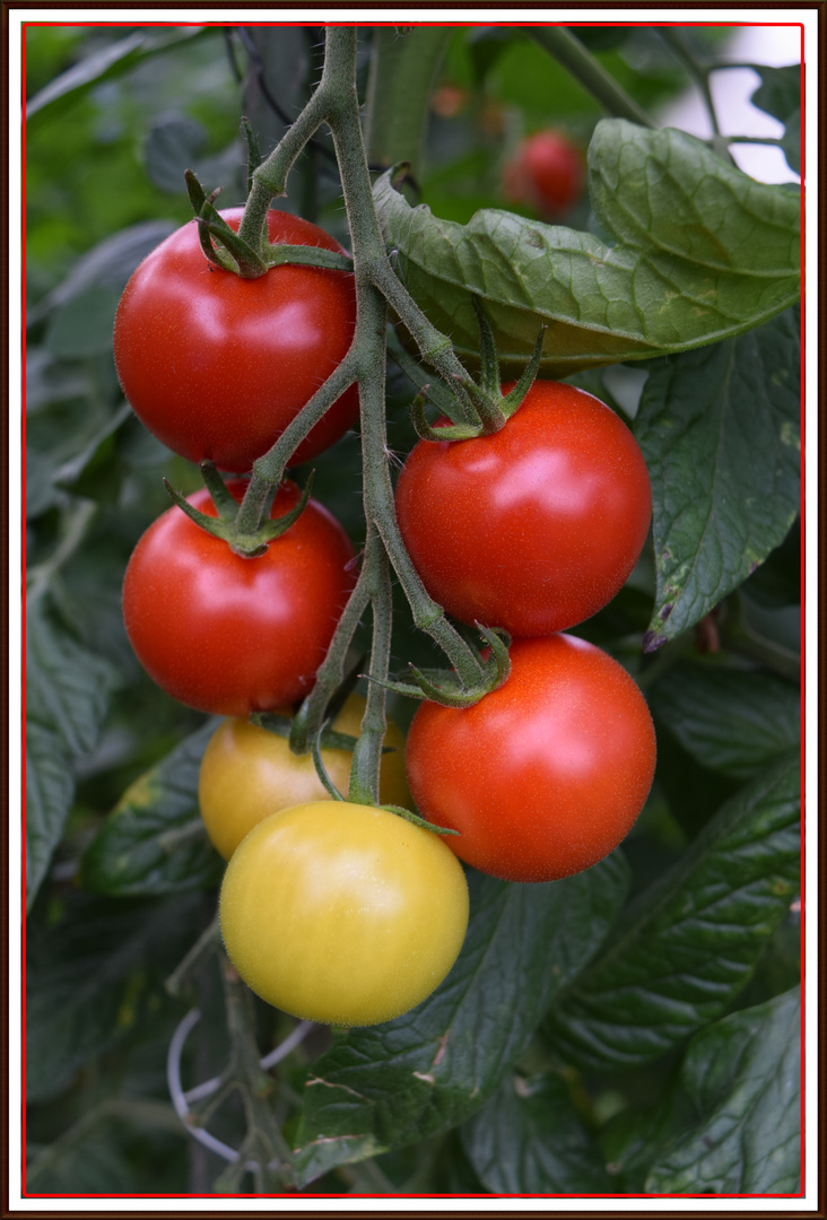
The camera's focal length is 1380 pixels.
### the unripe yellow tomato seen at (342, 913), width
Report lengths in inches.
It's about 2 inches across.

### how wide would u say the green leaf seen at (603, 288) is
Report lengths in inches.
Approximately 2 inches.

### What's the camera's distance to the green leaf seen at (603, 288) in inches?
It's roughly 13 inches from the lens.

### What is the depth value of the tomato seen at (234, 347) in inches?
Roughly 13 inches.

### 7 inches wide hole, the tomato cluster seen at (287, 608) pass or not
yes

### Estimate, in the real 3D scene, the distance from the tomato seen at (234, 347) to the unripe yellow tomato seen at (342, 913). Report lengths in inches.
About 6 inches.

